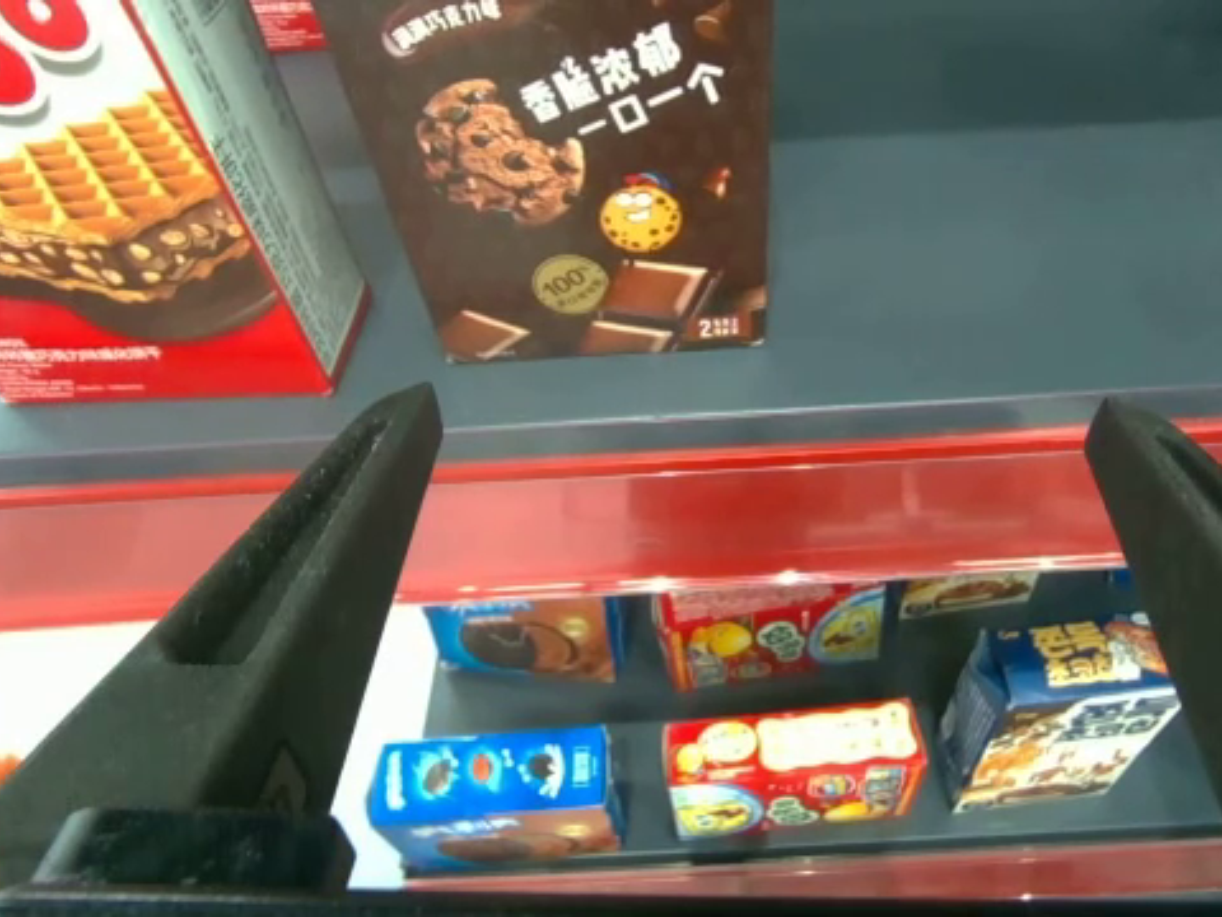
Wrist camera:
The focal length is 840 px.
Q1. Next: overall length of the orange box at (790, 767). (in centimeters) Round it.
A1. 14 cm

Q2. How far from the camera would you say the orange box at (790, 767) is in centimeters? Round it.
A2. 45 cm

